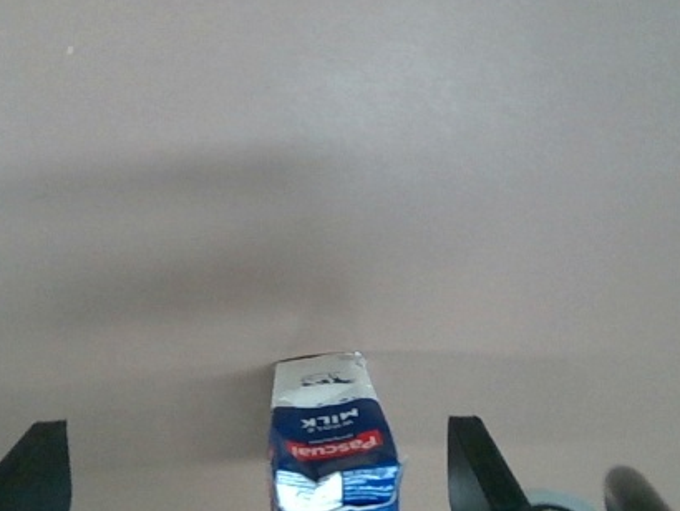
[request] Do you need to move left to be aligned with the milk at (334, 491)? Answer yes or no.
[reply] no
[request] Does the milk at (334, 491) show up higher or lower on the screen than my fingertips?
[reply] lower
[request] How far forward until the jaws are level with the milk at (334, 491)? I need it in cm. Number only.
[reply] 15.8
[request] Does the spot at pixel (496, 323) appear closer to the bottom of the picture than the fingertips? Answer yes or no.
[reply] no
